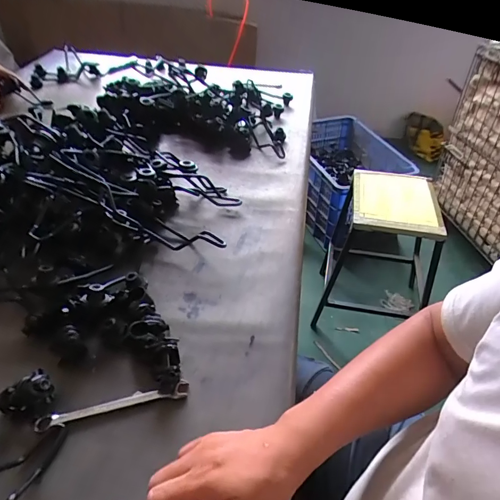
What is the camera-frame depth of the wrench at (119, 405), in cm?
45.9
